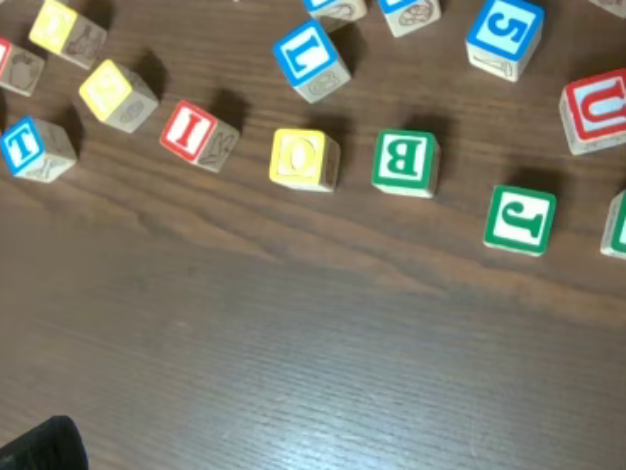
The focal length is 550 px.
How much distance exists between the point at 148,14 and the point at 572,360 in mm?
345

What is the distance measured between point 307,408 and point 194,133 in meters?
0.175

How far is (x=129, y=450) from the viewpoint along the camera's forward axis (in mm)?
363

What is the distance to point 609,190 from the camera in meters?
0.279

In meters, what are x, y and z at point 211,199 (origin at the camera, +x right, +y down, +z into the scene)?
(-0.064, -0.023, 0.357)

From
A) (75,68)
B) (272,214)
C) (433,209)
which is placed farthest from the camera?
(75,68)

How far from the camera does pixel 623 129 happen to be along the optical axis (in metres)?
0.252

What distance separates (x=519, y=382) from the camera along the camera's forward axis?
286 mm

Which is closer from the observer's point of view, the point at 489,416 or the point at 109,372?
the point at 489,416

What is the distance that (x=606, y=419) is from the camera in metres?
0.270

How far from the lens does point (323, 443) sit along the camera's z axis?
320 mm

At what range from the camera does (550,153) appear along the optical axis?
0.290m

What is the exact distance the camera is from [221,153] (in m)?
0.345

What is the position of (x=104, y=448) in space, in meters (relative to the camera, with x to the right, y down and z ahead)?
(-0.138, 0.142, 0.370)

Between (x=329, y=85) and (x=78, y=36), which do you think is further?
(x=78, y=36)

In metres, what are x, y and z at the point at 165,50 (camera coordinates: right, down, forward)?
(-0.098, -0.124, 0.377)

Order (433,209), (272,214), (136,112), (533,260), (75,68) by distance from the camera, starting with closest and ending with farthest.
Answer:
(533,260)
(433,209)
(272,214)
(136,112)
(75,68)

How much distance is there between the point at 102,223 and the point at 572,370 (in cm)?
30.8

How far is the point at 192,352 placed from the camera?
35.3 cm

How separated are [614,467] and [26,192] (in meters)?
0.414

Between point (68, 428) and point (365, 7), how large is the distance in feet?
0.971

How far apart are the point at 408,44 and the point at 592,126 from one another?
0.117 metres
